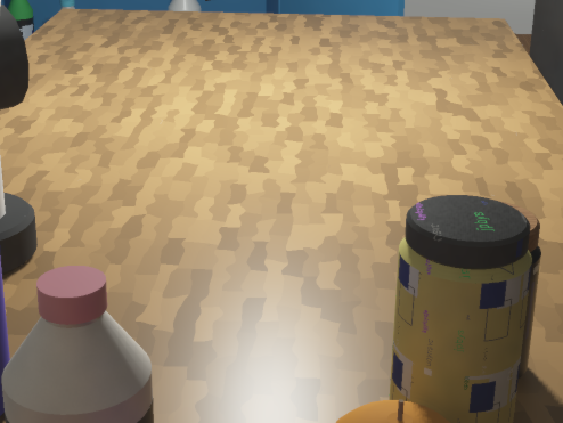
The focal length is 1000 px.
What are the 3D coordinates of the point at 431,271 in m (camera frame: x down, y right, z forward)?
(0.030, 0.073, 0.498)

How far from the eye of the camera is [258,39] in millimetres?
1439

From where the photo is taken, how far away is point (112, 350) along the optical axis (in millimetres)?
438

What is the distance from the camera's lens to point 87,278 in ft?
1.439

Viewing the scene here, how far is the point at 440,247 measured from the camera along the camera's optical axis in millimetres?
492

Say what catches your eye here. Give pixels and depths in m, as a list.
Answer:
- bottle (79, 401): 0.426 m

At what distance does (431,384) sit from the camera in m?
0.520

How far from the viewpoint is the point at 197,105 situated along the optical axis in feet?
3.778

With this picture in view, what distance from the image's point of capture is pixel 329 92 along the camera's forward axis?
120.4cm

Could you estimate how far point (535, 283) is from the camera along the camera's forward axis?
24.22 inches

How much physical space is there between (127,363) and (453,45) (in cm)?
107.2

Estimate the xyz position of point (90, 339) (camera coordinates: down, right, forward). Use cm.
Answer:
(5.5, -8.2, 43.3)
